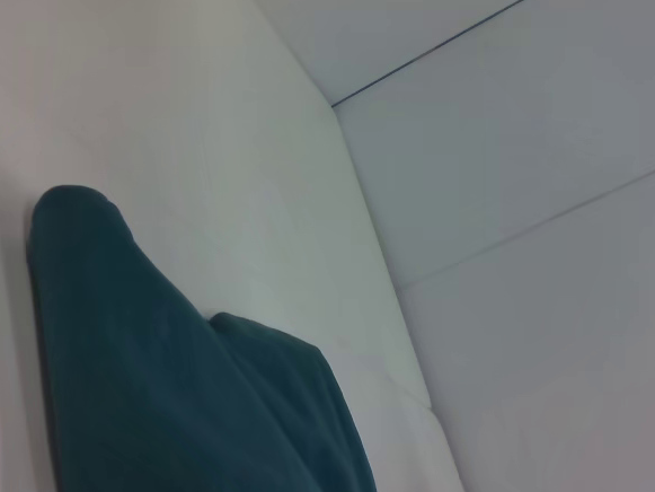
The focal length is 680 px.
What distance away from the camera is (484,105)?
3.472 feet

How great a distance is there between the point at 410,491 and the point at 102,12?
507 millimetres

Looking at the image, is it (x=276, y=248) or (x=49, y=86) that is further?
(x=276, y=248)

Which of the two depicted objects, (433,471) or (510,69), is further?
(510,69)

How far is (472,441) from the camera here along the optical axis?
34.92 inches

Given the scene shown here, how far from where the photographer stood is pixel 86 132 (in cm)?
40.5

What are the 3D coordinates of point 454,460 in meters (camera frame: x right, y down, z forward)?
(0.163, 0.277, 0.893)

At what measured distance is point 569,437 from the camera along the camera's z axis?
0.826 metres

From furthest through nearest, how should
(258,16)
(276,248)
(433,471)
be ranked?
(258,16) → (433,471) → (276,248)

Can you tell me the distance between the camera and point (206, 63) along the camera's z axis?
2.230 ft

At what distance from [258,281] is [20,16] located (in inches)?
10.00

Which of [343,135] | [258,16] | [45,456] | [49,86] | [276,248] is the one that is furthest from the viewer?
[343,135]

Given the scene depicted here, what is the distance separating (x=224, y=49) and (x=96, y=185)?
0.419 metres

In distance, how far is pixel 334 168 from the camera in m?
1.016

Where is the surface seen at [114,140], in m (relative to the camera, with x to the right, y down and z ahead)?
(-0.135, -0.067, 0.433)

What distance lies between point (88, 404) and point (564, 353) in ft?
2.344

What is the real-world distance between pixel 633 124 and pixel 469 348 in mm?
364

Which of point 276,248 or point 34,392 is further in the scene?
point 276,248

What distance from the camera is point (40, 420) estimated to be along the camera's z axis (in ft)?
0.889

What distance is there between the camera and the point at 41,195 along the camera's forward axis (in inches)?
13.23

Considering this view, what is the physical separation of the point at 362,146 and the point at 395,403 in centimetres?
52.9

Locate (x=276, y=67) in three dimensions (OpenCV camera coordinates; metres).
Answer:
(-0.071, -0.249, 0.958)

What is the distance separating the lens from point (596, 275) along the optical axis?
878mm
